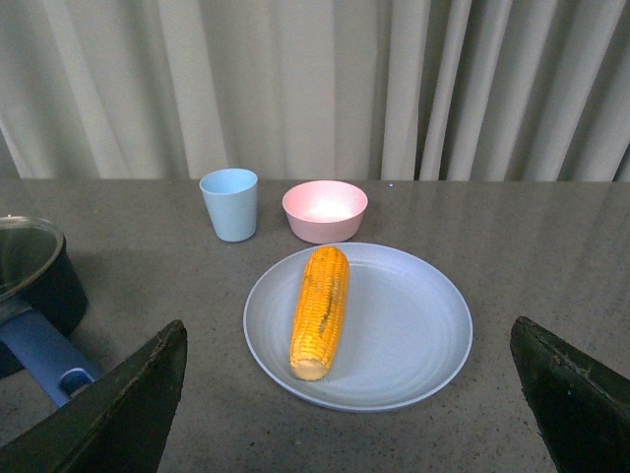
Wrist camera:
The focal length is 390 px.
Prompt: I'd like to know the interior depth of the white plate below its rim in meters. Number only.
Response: 0.024

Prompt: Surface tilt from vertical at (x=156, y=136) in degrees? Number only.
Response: 2

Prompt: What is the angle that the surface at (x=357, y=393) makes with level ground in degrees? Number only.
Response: 3

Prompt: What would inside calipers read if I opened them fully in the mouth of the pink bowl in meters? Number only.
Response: 0.112

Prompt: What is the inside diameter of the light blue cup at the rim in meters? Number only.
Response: 0.072

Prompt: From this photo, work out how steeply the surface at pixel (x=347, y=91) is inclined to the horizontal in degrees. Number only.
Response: 86

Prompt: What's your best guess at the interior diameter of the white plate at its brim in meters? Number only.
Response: 0.205

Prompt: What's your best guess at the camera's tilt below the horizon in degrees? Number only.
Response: 32

